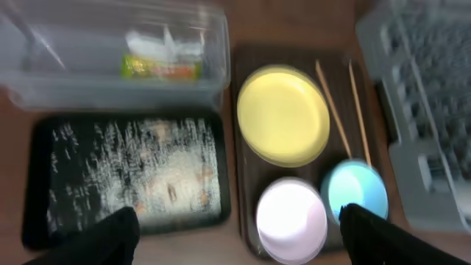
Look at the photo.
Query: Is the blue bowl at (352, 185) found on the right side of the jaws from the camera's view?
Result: Yes.
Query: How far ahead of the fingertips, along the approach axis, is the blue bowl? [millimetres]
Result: Close to 296 millimeters.
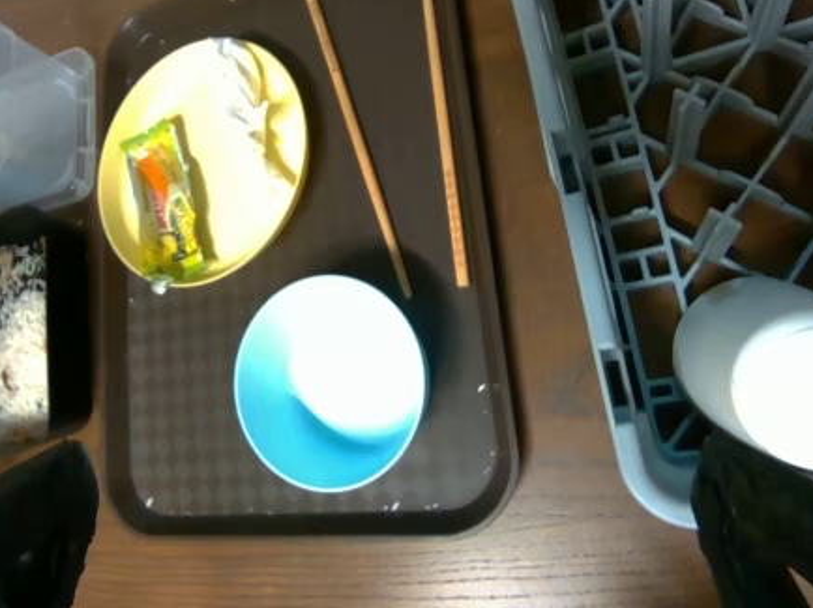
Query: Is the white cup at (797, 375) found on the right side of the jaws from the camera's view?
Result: Yes.
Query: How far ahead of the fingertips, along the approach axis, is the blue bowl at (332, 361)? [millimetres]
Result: Close to 251 millimeters.
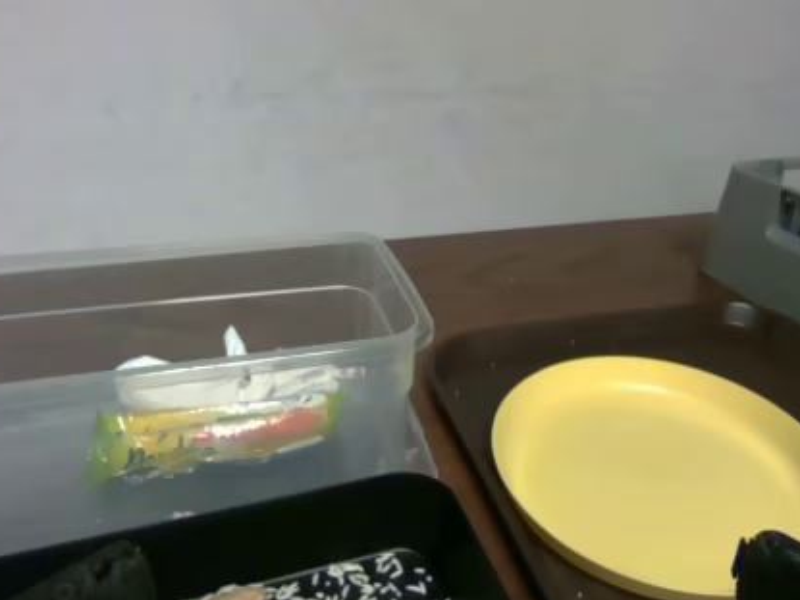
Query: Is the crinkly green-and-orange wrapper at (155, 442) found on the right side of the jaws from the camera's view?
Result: No.
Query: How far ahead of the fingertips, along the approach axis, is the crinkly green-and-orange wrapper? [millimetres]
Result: Close to 143 millimeters.
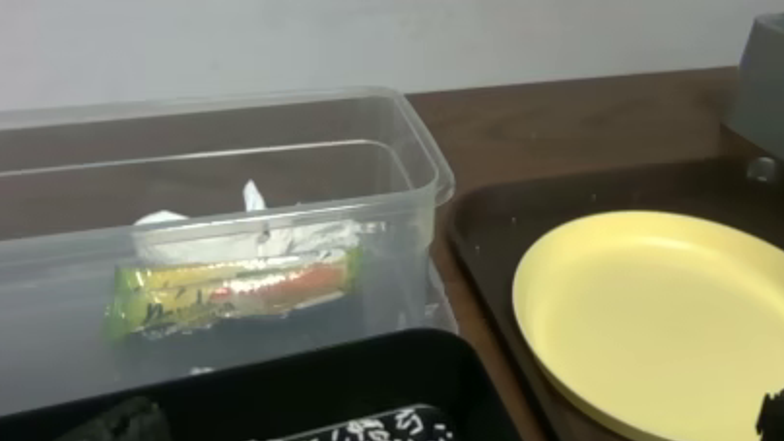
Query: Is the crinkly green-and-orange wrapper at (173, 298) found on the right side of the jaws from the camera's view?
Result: No.
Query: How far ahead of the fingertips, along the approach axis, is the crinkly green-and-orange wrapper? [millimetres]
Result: Close to 143 millimeters.
